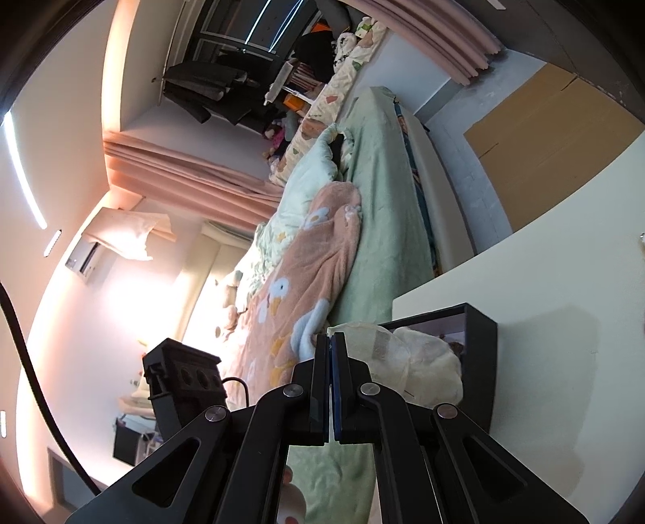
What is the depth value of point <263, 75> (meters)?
1.794 m.
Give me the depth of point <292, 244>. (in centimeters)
60.8 cm.
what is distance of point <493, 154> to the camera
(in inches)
28.4 in.
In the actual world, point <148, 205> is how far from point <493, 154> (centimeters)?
295.1 cm.
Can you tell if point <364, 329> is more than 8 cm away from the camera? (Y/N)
Y.
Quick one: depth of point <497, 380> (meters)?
0.154 m.
